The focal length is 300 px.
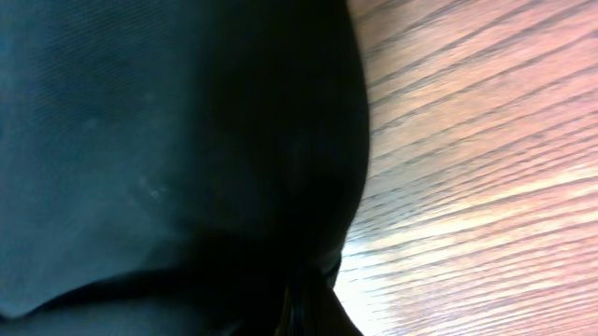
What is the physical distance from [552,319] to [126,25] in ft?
0.831

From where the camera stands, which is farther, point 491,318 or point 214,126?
point 491,318

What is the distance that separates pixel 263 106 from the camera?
0.117 metres

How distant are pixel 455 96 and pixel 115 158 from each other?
0.137 metres

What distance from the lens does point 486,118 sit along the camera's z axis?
0.382 feet

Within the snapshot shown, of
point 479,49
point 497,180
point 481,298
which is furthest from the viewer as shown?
point 481,298

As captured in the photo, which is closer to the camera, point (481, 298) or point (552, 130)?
point (552, 130)

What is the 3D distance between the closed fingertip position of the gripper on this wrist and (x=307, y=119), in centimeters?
5.8

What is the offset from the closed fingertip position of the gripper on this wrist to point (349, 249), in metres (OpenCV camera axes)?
(0.026, 0.006, 0.053)

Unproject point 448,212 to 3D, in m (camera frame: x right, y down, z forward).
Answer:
(0.069, 0.021, 0.137)

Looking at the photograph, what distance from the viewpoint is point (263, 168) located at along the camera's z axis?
0.417 ft

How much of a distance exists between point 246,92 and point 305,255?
0.255ft

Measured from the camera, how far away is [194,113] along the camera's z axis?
117 millimetres

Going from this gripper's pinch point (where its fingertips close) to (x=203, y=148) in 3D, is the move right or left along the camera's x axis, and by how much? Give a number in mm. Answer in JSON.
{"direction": "left", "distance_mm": 38}

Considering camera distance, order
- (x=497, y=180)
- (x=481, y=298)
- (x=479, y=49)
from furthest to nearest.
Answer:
(x=481, y=298), (x=497, y=180), (x=479, y=49)

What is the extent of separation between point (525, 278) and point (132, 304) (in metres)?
0.204

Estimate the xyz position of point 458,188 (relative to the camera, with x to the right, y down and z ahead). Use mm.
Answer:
(70, 9, 131)

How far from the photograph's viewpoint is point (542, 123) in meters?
0.117

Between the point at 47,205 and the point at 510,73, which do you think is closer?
the point at 510,73

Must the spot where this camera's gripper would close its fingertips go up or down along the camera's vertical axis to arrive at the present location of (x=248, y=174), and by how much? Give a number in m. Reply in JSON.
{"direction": "up", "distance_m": 0.032}

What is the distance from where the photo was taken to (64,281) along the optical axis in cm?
15.2

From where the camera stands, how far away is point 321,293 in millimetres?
69

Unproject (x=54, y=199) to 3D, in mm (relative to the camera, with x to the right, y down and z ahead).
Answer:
(-107, 14, 133)

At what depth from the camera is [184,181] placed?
12.9 cm

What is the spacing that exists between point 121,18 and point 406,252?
0.154m

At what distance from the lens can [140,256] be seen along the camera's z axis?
5.68 inches

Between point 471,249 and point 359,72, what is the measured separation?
0.344ft
